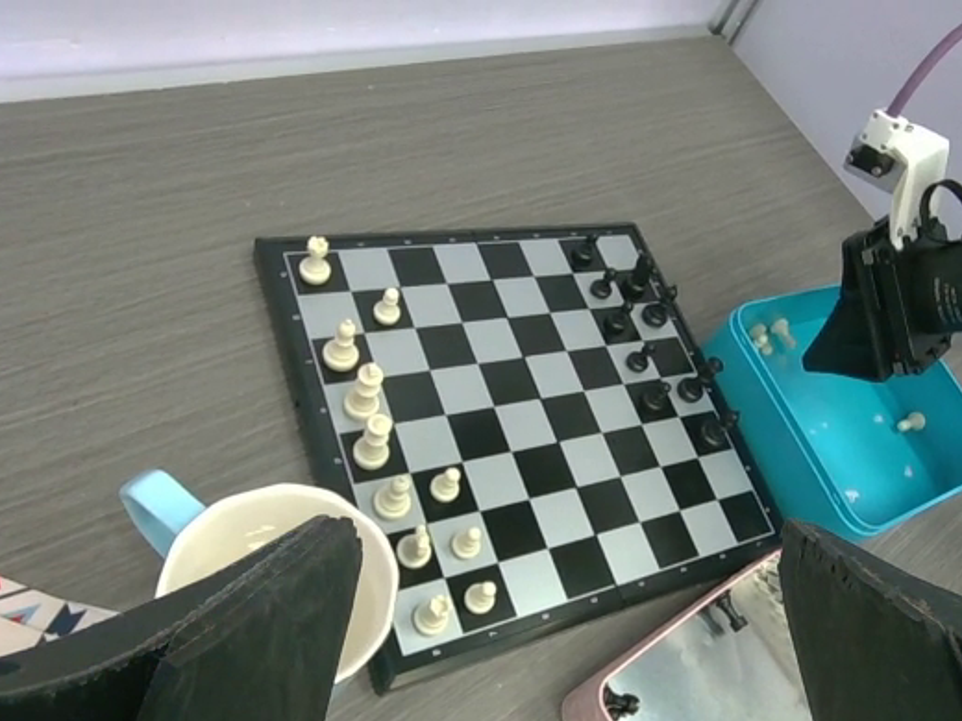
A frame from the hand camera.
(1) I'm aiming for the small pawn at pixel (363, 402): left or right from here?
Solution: From what I can see, left.
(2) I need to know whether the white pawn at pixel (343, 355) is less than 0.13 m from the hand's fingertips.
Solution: nope
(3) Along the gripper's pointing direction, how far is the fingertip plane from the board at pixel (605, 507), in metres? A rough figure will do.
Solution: About 0.18 m.
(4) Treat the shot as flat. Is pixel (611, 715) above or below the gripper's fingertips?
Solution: In the shot, pixel (611, 715) is below the gripper's fingertips.
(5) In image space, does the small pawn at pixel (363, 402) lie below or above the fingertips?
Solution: The small pawn at pixel (363, 402) appears above the fingertips in the frame.
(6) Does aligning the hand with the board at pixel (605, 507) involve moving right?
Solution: yep
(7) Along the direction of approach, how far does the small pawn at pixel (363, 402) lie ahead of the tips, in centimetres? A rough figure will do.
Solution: Estimated 20 cm.
